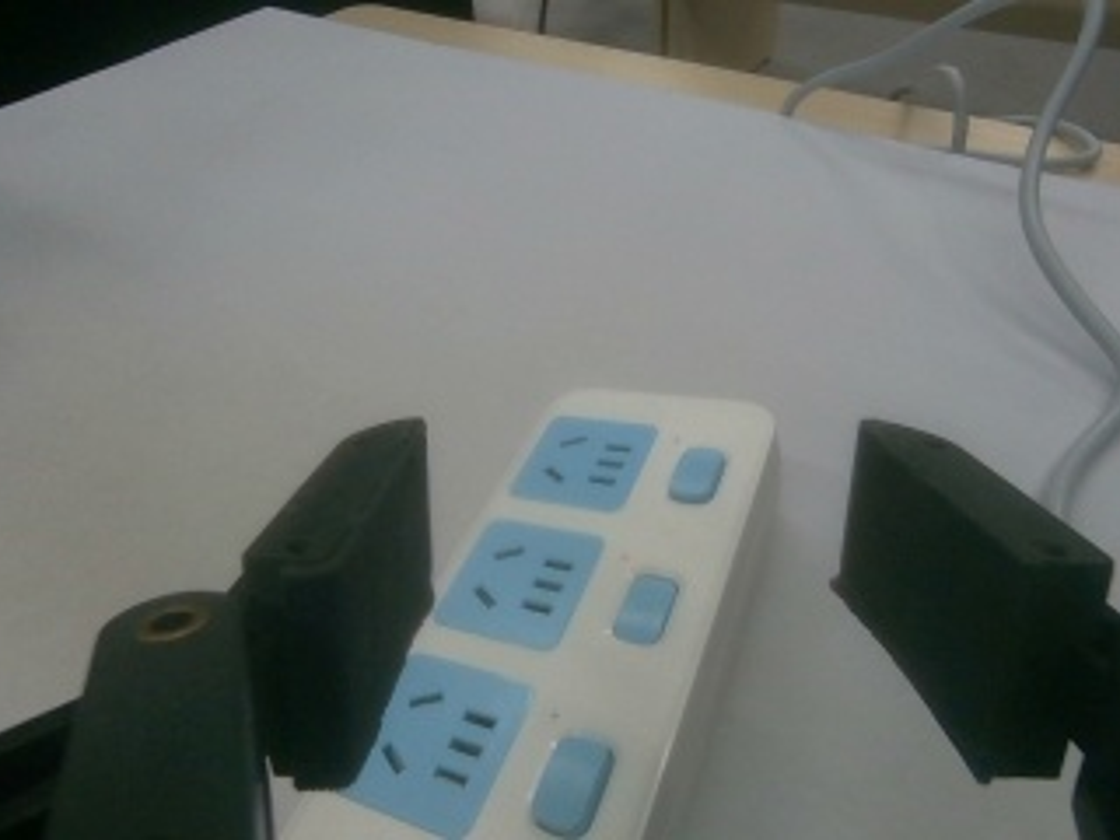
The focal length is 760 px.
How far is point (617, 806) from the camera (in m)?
0.14
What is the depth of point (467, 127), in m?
0.44
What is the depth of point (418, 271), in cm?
34.3
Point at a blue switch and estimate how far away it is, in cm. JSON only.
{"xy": [575, 771], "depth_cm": 14.8}
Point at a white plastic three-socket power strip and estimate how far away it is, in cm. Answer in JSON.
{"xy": [554, 694], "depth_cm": 16.2}
